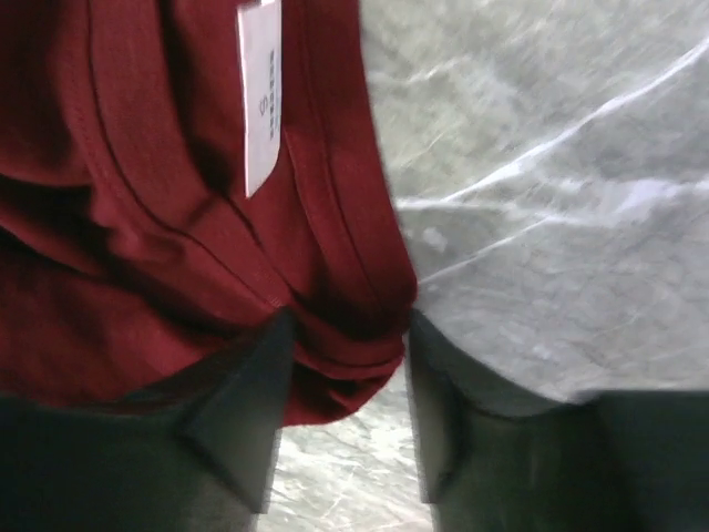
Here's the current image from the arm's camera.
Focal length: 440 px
Input: Say whether the arm needs to shift left or right to align with the maroon shirt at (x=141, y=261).
Output: Left.
Input: What's the approach-axis offset to the white label from the fingertips?
Output: 0.4 in.
Input: For the white label, what's the left/right correction for the gripper?
Output: 0.7 in to the left.
Input: Please estimate how far the maroon shirt lies ahead of the gripper tips along its pointing axis.
Output: 0.3 in.
